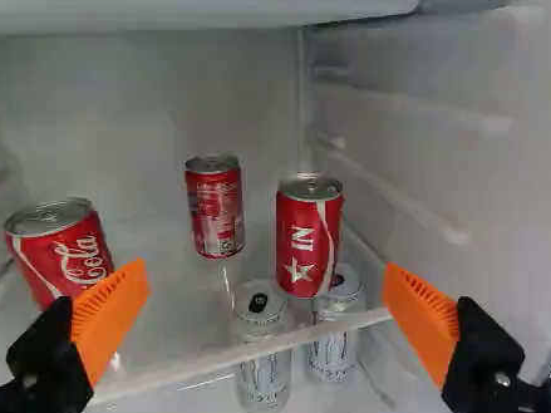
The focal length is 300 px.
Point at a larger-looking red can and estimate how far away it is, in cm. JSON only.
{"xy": [211, 175], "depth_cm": 28.7}
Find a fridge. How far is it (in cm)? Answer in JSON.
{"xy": [437, 47], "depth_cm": 21.9}
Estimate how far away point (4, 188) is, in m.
0.322
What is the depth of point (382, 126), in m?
0.292
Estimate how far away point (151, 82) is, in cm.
36.6
